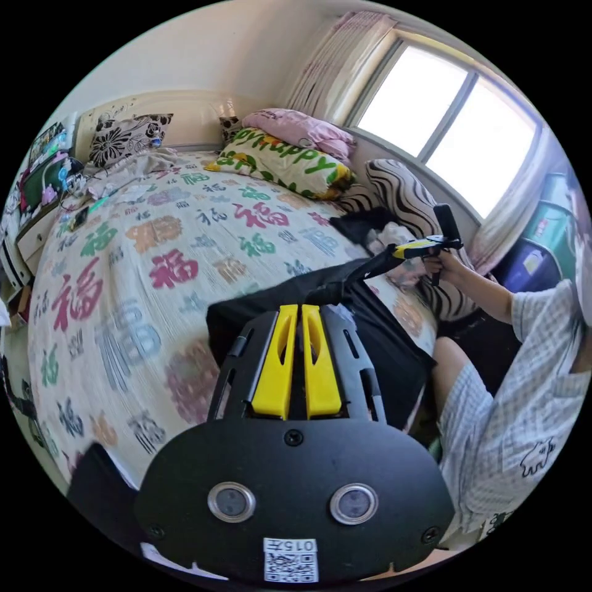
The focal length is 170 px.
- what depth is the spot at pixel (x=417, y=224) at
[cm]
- 82.5 centimetres
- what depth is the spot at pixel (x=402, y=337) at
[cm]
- 61.1 centimetres
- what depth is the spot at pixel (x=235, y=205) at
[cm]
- 74.2 centimetres
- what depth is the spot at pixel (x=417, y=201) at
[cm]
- 82.5 centimetres
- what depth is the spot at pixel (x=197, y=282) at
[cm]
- 44.8 centimetres
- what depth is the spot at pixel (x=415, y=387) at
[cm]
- 49.8 centimetres
